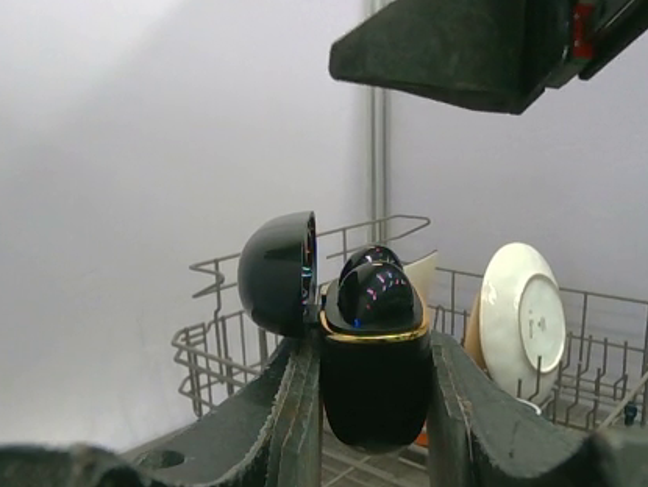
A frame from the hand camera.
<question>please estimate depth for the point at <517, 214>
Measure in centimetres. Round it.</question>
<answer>92 cm.</answer>
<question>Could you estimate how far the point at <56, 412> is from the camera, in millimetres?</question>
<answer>Roughly 760 mm.</answer>
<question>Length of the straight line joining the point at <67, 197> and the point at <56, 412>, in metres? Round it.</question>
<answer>Close to 0.26 m.</answer>
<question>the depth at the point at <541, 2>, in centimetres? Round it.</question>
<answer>Roughly 23 cm from the viewpoint.</answer>
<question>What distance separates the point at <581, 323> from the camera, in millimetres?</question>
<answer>Looks like 850 mm.</answer>
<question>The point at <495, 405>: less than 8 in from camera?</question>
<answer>yes</answer>
